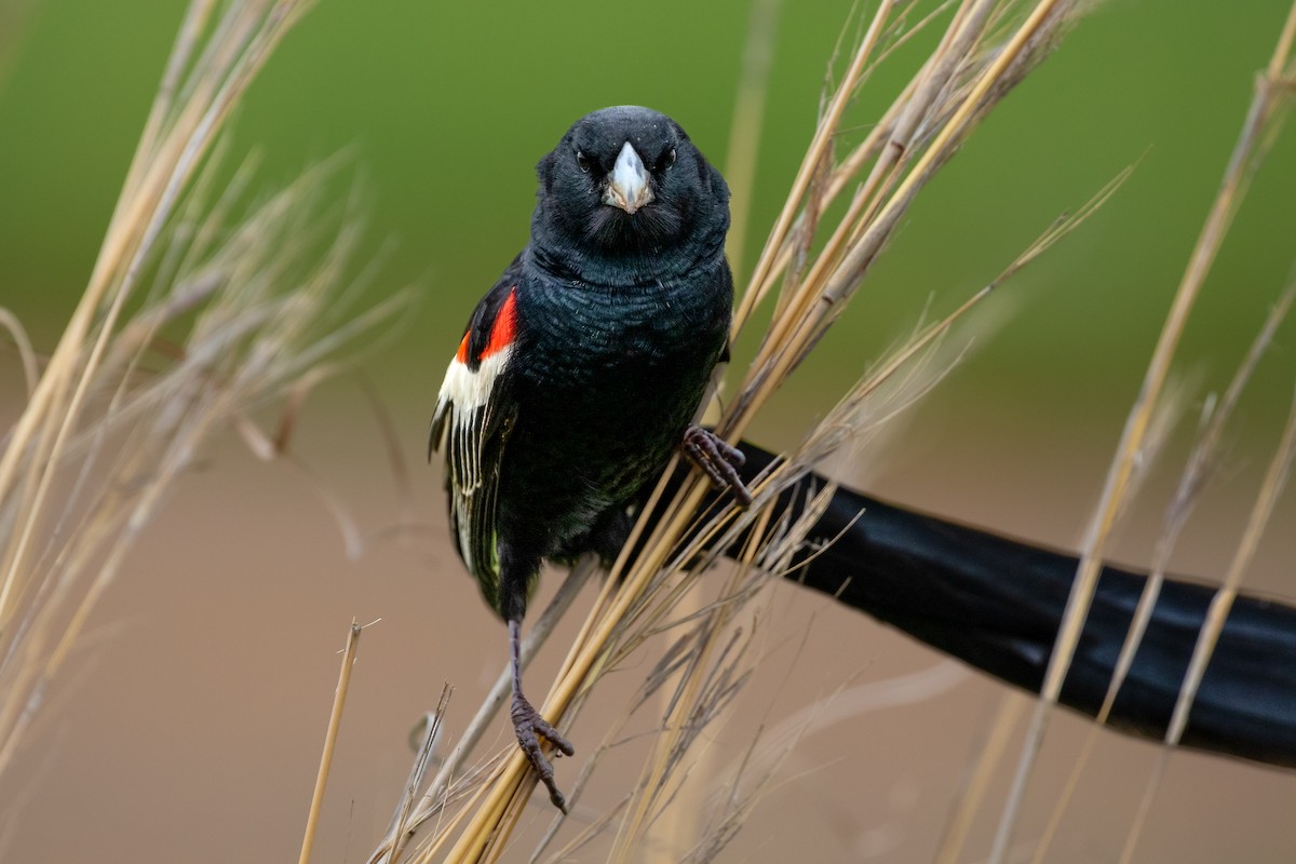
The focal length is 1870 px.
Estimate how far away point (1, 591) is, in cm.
29.0
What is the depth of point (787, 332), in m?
0.306
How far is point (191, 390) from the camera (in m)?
0.339
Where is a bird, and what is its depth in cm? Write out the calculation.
Pixel: (584, 369)
Edges: (527, 758), (662, 116)
Size in pixels = sqrt((662 - 527)^2 + (758 - 116)^2) = 656 px
Real size: about 12.0 cm
Distance from the camera = focal length * real size / size in pixels = 1870 * 12.0 / 656 = 34.2 cm
